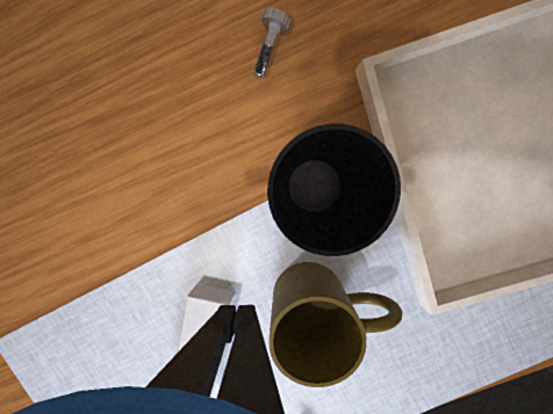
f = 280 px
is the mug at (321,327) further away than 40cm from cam No
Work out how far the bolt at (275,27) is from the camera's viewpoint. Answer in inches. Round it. Approximately 9in.
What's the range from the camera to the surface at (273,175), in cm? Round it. Its depth is about 16cm.
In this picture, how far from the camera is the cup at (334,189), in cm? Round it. Roughly 25cm.
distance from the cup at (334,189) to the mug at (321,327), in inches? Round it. Close to 5in.
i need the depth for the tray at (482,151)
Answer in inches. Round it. The tray at (482,151) sits about 10in away.
